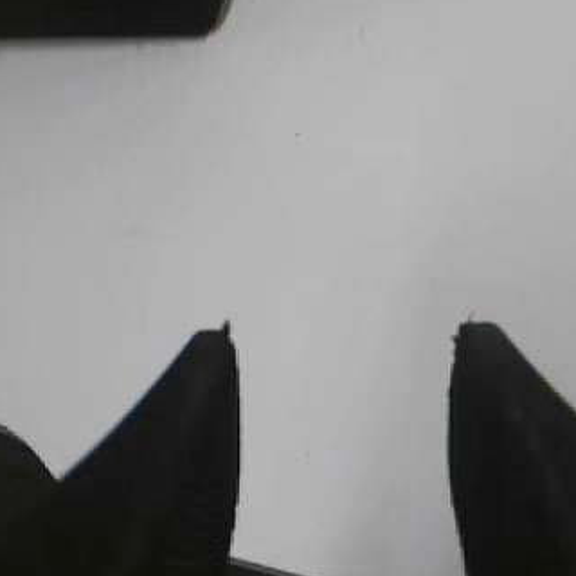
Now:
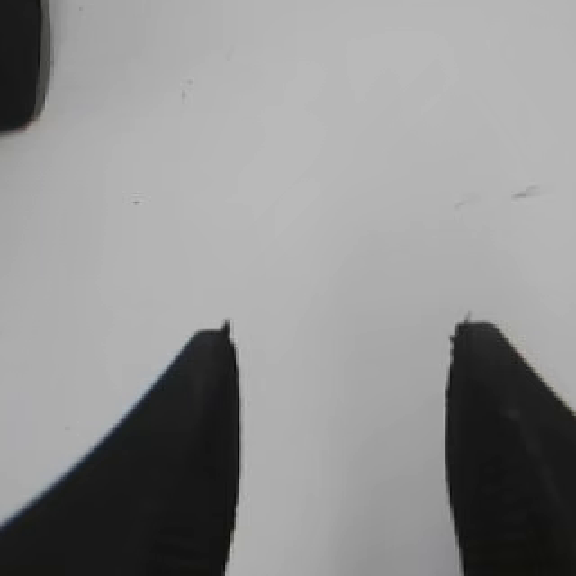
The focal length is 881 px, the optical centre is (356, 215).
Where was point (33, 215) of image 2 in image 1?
[196, 126]
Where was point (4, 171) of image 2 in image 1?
[177, 77]
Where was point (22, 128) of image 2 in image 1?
[201, 39]
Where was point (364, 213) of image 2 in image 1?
[520, 192]
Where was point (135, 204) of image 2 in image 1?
[294, 135]
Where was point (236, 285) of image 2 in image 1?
[377, 238]
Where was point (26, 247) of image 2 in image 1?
[184, 156]
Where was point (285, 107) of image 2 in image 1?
[460, 65]
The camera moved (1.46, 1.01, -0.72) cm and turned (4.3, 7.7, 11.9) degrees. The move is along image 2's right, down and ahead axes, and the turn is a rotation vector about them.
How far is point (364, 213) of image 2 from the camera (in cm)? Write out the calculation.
In image 1: (520, 192)
Lens distortion: small
With the camera's turn undone = (520, 192) rotated by (-4.3, -7.7, -11.9) degrees = (399, 237)
Disparity in x = 399 - 364 = 35 px
Pixels from centre = 399 - 356 = 43 px
Depth = (focal length * move right - pixels from centre * move ahead) / disparity = (881 * 1.46 - 43 * (-0.72)) / 35 = (1286.26 - (-30.96)) / 35 = 1317.22 / 35 = 37.6 cm
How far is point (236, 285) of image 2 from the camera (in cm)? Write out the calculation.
In image 1: (377, 238)
Lens distortion: small
With the camera's turn undone = (377, 238) rotated by (-4.3, -7.7, -11.9) degrees = (270, 312)
Disparity in x = 270 - 236 = 34 px
Pixels from centre = 270 - 356 = -86 px
Depth = (focal length * move right - pixels from centre * move ahead) / disparity = (881 * 1.46 - (-86) * (-0.72)) / 34 = (1286.26 - 61.92) / 34 = 1224.34 / 34 = 36.0 cm
